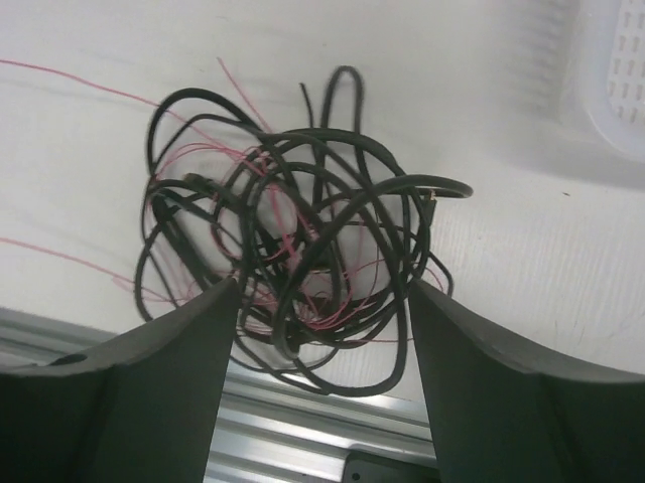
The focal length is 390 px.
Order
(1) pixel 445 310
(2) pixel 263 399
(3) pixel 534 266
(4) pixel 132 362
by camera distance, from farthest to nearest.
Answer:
1. (2) pixel 263 399
2. (3) pixel 534 266
3. (1) pixel 445 310
4. (4) pixel 132 362

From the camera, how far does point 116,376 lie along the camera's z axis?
0.07 metres

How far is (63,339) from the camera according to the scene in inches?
13.21

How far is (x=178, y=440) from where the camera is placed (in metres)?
0.09

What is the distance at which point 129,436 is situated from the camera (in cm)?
7.0

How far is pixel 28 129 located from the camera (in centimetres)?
32.5

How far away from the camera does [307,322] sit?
0.29 m

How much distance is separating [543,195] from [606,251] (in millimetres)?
62

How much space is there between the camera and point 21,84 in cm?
32.4

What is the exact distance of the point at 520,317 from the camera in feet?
0.98

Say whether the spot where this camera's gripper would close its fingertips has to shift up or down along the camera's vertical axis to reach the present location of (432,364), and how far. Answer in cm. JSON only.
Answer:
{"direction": "down", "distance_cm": 1.8}

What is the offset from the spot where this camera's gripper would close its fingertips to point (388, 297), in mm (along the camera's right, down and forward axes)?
(51, 21, 150)

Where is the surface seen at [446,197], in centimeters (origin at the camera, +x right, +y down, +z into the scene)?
(9.3, -3.7, 29.8)

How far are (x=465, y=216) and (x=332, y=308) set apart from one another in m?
0.12

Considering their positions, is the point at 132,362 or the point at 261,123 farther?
the point at 261,123

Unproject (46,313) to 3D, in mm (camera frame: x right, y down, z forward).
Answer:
(-237, 57, 332)

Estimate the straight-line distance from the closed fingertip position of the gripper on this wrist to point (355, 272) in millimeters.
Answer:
161

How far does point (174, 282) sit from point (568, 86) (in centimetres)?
33.9

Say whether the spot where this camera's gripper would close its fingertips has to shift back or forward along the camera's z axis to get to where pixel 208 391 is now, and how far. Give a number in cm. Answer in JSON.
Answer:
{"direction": "back", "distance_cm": 3.5}

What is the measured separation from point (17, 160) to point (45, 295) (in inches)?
4.57

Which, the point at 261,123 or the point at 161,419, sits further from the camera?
the point at 261,123

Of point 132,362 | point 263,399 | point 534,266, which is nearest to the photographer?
point 132,362

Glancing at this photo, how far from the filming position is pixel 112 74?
317mm

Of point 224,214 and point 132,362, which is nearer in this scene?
point 132,362

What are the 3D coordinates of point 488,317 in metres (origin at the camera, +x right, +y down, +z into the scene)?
(0.127, 0.054, 0.302)

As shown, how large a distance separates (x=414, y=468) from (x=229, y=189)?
263 mm

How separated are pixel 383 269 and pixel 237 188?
0.430 ft
